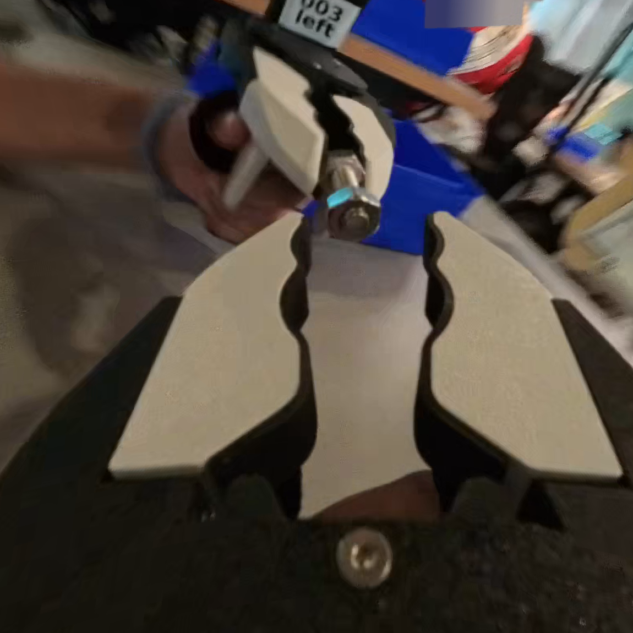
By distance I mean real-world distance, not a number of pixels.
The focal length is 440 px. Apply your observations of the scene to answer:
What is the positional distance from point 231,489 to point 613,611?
0.046 m

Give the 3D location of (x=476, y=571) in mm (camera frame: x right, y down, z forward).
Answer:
(18, 27, 51)

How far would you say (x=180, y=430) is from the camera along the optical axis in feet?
0.239

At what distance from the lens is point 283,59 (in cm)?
20.5

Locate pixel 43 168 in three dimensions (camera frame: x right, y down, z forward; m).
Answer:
(-0.209, -0.118, 0.360)

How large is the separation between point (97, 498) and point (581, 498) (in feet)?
0.209

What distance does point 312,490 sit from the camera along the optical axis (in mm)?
257

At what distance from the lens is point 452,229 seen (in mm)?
110

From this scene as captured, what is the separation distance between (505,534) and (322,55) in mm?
254

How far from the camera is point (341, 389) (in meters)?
0.318

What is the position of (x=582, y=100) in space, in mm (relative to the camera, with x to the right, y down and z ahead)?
(737, -596, 1071)

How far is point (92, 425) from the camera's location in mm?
75

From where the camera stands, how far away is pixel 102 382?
0.081m

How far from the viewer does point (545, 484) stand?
0.202 feet

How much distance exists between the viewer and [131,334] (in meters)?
0.089
